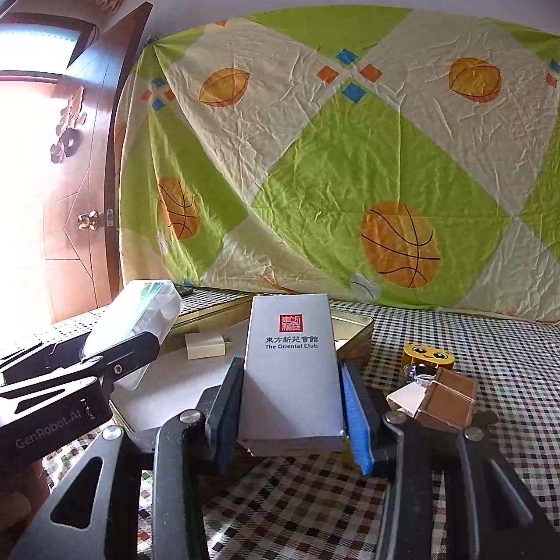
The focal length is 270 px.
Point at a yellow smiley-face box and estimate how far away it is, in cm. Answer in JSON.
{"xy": [415, 352], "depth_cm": 27.3}
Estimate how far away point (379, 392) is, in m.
0.091
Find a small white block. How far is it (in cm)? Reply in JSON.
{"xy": [203, 344], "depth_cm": 30.3}
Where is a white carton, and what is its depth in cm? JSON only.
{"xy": [291, 414], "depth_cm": 9.4}
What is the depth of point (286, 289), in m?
0.591
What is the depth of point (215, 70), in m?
0.474
